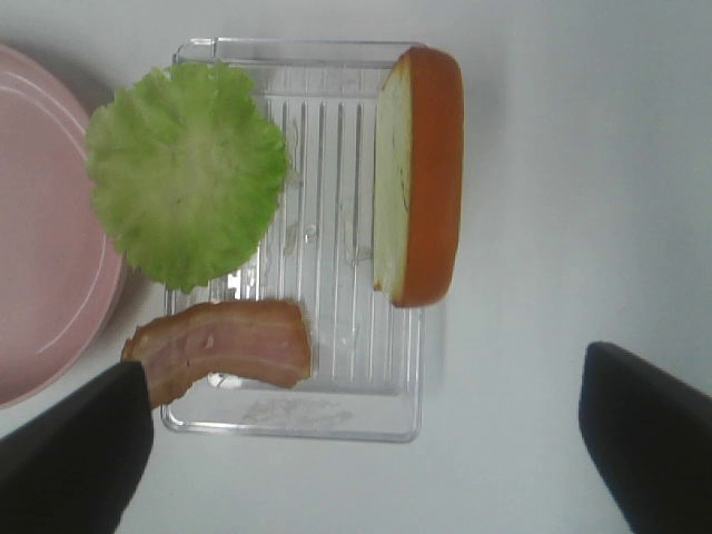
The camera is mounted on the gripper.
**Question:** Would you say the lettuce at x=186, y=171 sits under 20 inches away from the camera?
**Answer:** yes

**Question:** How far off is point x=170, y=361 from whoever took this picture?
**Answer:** 11.3 inches

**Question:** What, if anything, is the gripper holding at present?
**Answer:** The gripper is not holding anything.

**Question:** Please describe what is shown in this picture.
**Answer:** A lettuce leaf, a strip of what appears to be bacon and a slice of bread rest on a clear ridged tray on a pale surface, with part of a pink plate at the left and two dark gripper fingers at the lower edges.

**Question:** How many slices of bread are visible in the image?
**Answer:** One slice

